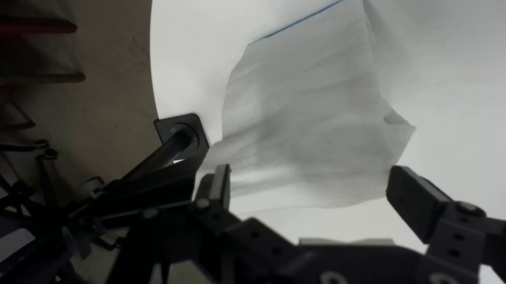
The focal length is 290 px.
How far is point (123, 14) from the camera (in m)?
1.221
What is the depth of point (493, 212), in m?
0.405
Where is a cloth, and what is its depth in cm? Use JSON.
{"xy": [308, 114], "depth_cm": 19.9}
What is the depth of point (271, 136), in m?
0.211
